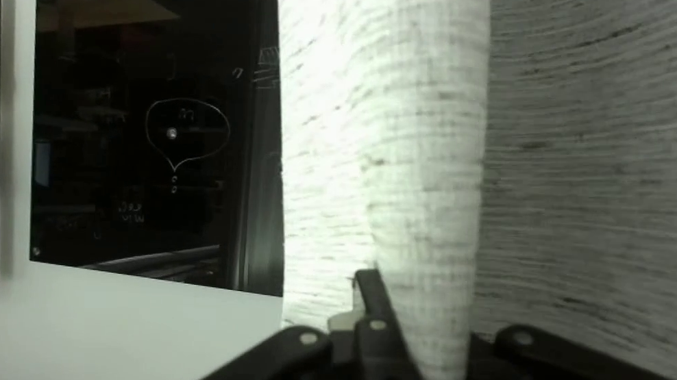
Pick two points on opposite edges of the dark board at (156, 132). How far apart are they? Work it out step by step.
True size ≈ 82.3 cm
Edge pixels: (156, 21), (156, 277)
Apparent size = 277 - 21 = 256 px
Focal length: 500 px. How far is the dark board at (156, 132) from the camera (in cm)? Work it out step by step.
Depth = focal length · true size / apparent size = 500 · 82.3 / 256 = 160.7 cm
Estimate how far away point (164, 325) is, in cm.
166.1
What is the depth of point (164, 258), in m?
1.646
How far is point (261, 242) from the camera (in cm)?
155.0
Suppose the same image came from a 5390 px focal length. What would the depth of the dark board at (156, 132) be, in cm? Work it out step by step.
Depth = focal length · true size / apparent size = 5390 · 82.3 / 256 = 1732.8 cm
